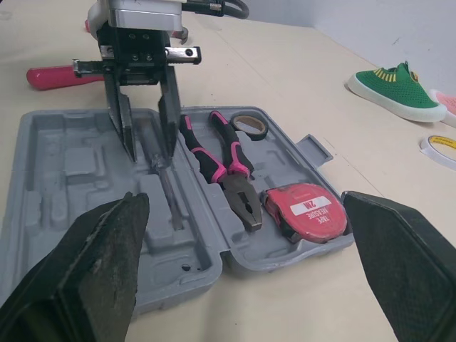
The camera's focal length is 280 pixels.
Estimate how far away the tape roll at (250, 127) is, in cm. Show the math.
Actual size ≈ 4.3 cm
Edges: (230, 120), (267, 133)
Size in the image = √((267 - 230)² + (133 - 120)²) = 39 px
Distance = focal length × actual size / size in the image = 280 × 4.3 / 39 = 30.9 cm
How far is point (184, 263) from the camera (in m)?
0.180
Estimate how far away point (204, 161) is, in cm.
25.1
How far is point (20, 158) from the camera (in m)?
0.202
